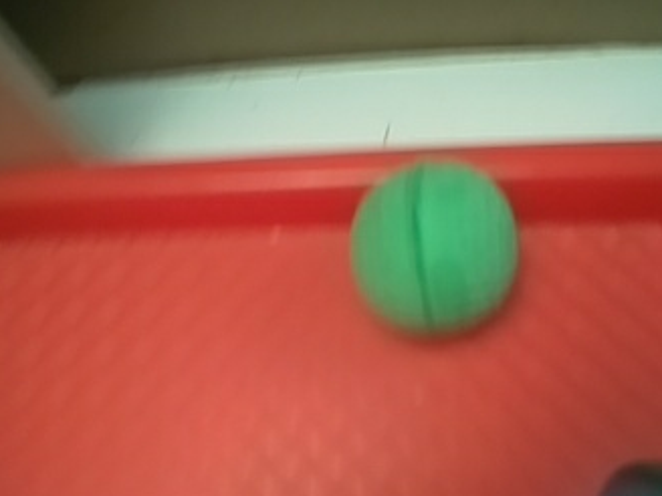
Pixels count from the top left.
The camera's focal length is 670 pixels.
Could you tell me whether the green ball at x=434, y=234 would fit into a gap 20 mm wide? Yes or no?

no

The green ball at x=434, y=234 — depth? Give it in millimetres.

Looks like 153 mm.

